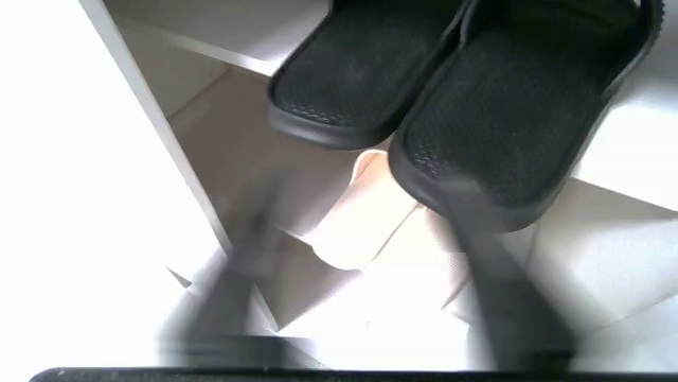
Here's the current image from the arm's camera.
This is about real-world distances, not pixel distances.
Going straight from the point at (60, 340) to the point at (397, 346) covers 74 cm.
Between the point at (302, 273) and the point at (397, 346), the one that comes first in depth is the point at (397, 346).
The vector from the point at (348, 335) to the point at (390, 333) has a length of 7 cm.
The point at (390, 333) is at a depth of 56 cm.
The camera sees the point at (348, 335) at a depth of 57 cm.
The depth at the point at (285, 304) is 61 cm.
